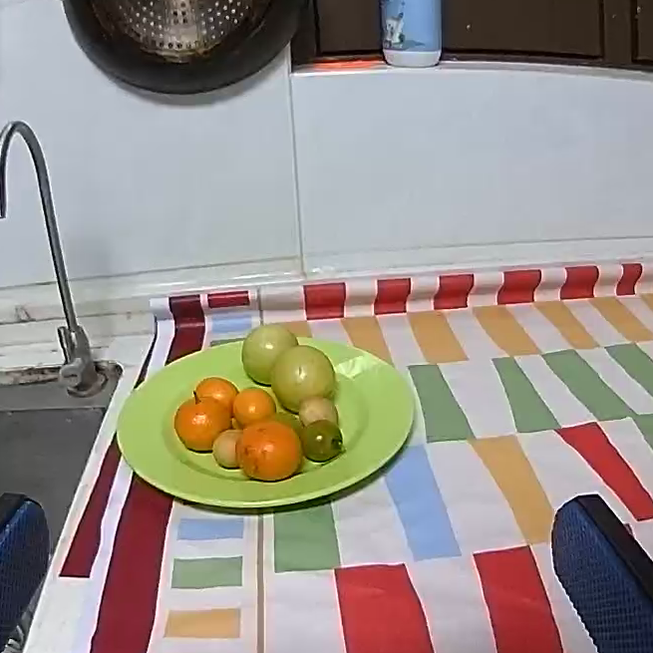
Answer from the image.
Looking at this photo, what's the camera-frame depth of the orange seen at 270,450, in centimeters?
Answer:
Approximately 37.7 centimeters.
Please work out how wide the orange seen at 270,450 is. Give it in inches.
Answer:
Somewhere near 1.6 inches.
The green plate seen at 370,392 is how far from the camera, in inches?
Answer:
Depth: 18.7 inches.
